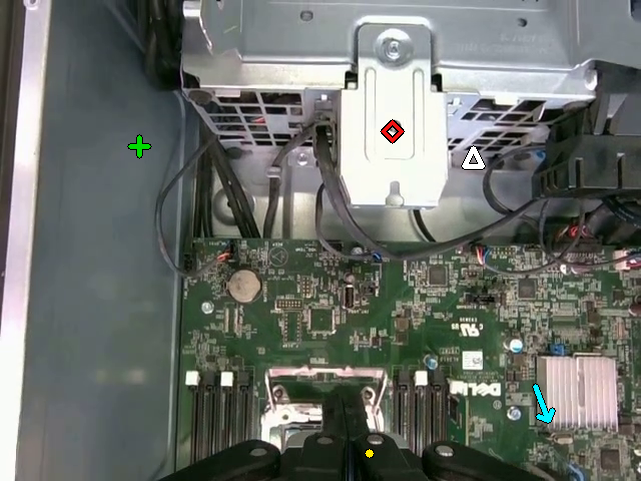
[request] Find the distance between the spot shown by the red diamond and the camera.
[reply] Roughly 17.8 centimetres.
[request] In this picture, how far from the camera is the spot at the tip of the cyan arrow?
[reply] Its depth is about 24.1 centimetres.
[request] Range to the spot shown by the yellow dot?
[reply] Around 10.0 centimetres.
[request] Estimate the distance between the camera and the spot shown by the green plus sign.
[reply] Close to 19.4 centimetres.
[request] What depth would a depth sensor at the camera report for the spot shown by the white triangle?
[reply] That's 27.6 centimetres.
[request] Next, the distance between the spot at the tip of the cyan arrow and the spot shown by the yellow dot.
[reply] Looks like 19.8 centimetres.
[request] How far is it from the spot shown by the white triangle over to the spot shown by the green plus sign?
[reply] Looks like 21.2 centimetres.
